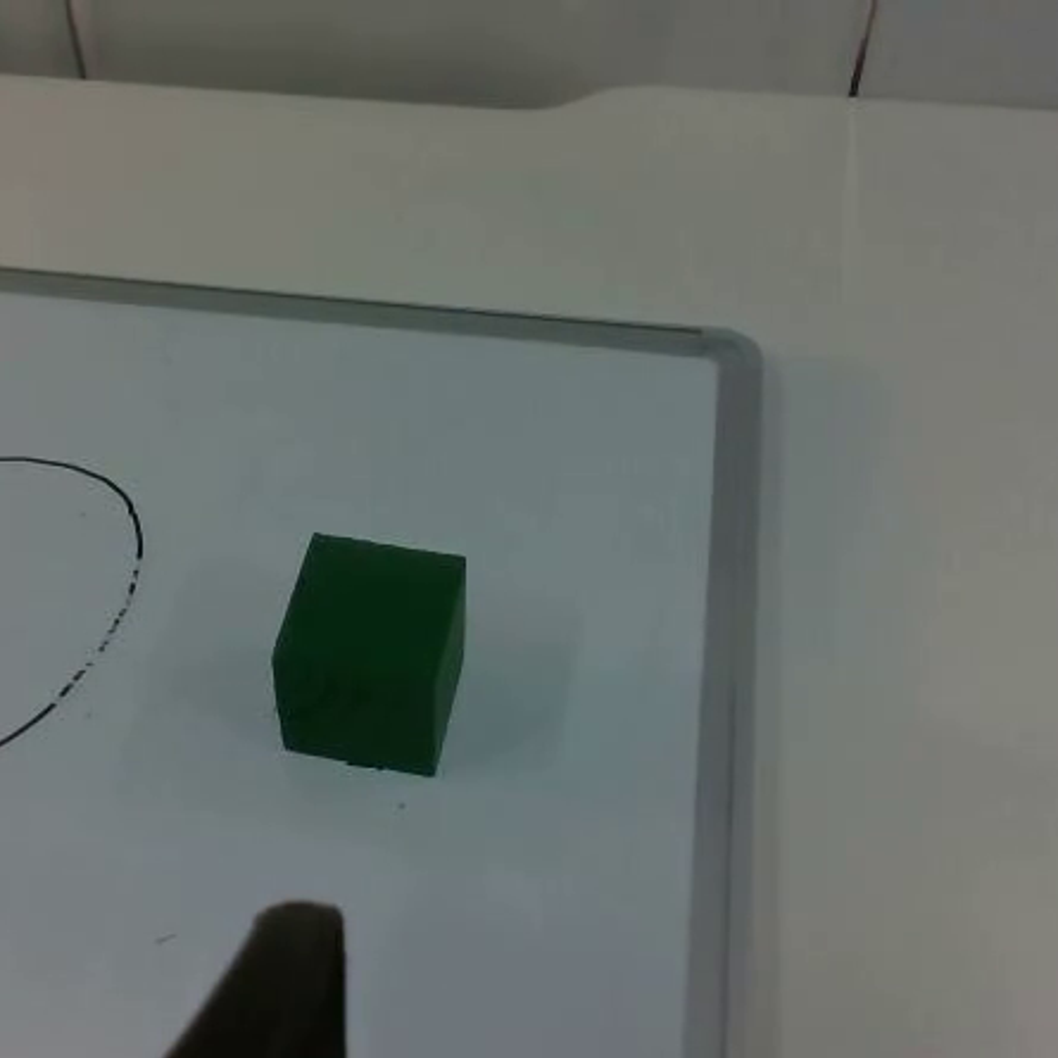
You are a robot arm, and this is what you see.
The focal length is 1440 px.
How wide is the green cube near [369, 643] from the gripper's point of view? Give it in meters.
About 0.056 meters.
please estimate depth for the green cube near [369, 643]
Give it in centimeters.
40.7 centimeters from the camera.
